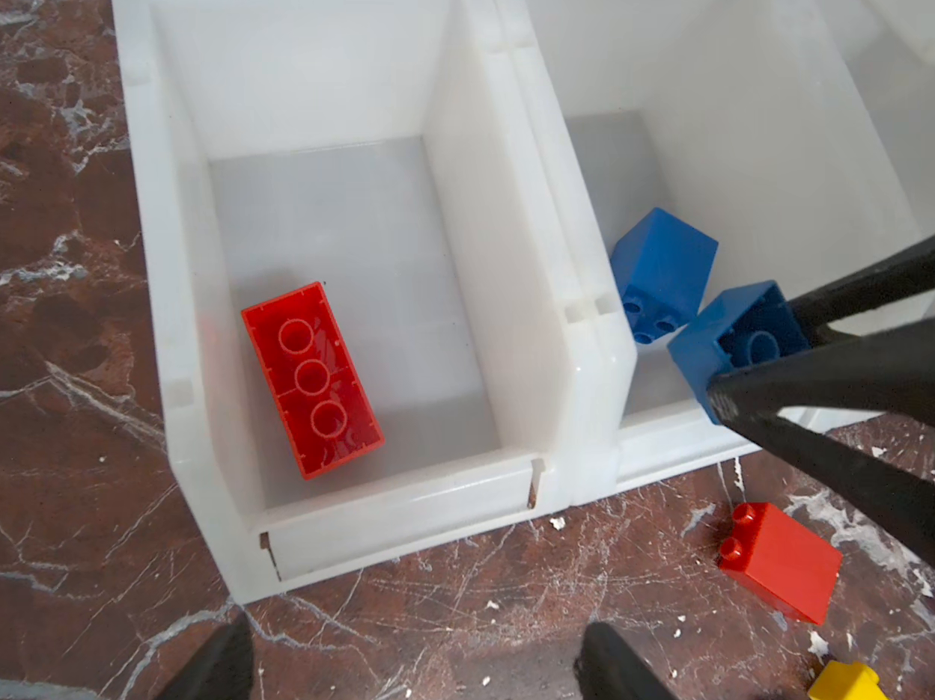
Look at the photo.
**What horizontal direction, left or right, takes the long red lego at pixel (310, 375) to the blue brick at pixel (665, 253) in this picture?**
right

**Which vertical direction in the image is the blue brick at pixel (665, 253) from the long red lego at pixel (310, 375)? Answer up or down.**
up

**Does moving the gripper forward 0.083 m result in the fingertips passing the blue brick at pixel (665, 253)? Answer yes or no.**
no

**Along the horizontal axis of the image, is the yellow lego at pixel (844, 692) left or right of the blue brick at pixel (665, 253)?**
right

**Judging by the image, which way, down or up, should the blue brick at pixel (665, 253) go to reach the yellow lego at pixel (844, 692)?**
down

